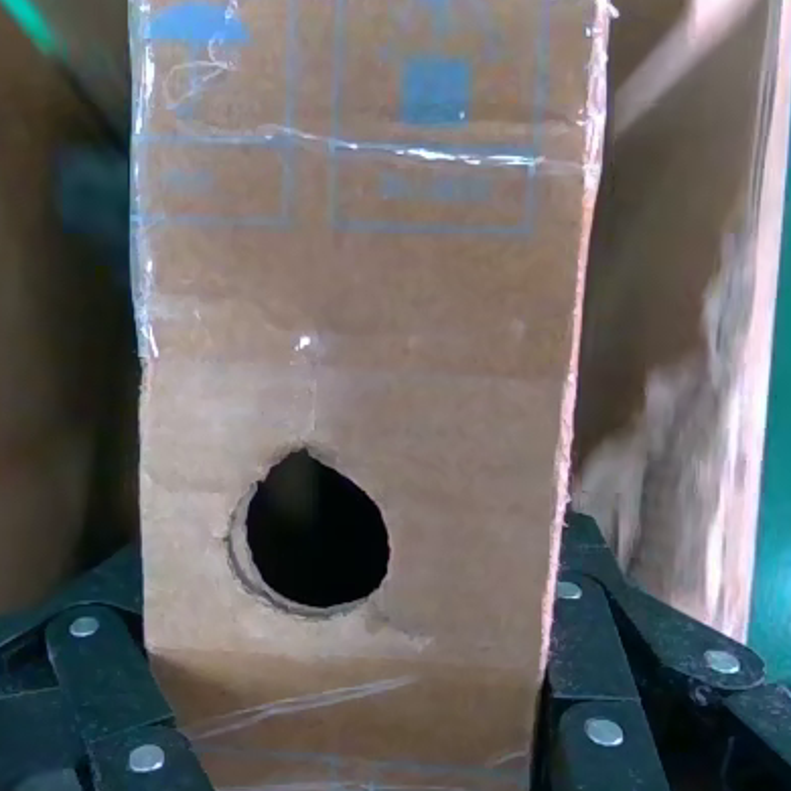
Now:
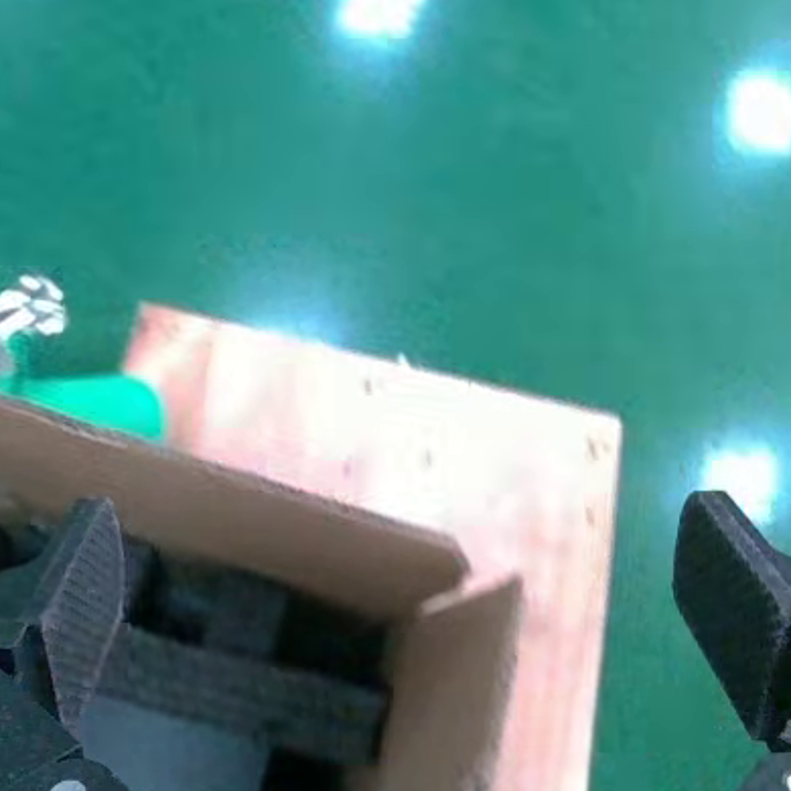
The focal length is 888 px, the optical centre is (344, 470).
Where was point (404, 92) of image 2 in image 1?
out of view
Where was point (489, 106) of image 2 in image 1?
out of view
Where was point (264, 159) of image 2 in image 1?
out of view
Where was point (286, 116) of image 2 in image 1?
out of view
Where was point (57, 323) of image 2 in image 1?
out of view
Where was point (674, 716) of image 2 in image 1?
out of view
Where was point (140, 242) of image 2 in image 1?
out of view
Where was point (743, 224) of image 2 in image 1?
out of view
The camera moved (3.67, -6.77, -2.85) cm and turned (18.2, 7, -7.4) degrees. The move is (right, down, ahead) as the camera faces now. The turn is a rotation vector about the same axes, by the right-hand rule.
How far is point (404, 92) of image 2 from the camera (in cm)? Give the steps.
In image 1: out of view, so can't triangulate
Depth by eye ≈ 60.7 cm
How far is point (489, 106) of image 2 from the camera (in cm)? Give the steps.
In image 1: out of view, so can't triangulate
Depth by eye ≈ 61.4 cm
